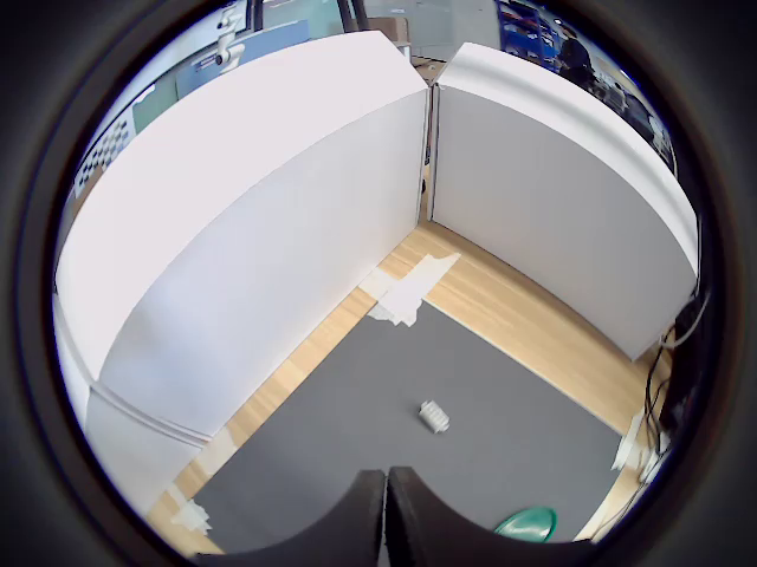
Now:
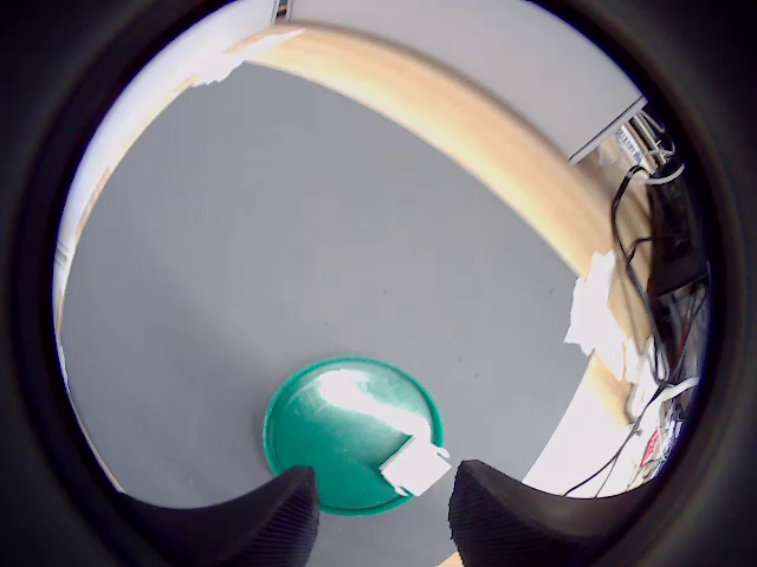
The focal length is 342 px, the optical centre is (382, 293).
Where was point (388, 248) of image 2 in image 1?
[546, 462]
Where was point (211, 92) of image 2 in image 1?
[407, 342]
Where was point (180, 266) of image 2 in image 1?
[435, 491]
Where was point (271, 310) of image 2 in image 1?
[494, 501]
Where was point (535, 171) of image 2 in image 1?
[613, 386]
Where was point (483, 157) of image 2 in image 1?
[590, 393]
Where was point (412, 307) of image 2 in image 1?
[553, 483]
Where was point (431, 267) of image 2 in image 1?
[562, 464]
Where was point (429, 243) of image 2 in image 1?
[563, 454]
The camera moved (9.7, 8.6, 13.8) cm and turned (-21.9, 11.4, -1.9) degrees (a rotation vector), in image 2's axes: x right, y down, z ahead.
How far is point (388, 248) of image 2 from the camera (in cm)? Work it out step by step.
Same point in image 1: (546, 462)
Lens distortion: too large to triangulate
Estimated depth ≈ 16.5 cm
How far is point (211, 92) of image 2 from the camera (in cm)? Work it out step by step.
Same point in image 1: (407, 342)
Lens distortion: too large to triangulate
Estimated depth ≈ 16.8 cm
